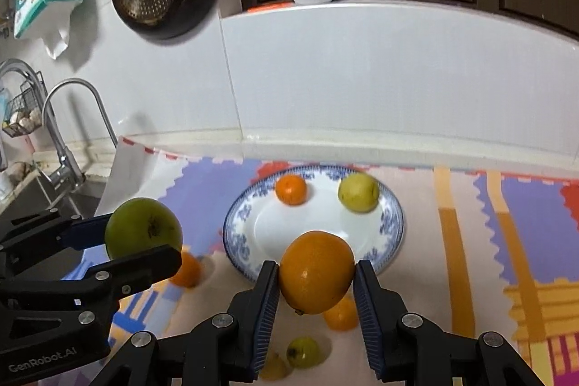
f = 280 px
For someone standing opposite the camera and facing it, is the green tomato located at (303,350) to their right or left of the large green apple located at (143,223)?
Left
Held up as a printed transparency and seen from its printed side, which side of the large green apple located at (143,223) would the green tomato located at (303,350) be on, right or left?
Right
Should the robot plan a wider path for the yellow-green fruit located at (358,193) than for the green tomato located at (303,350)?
Yes
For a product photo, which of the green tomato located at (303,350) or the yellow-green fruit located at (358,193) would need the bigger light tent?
The yellow-green fruit
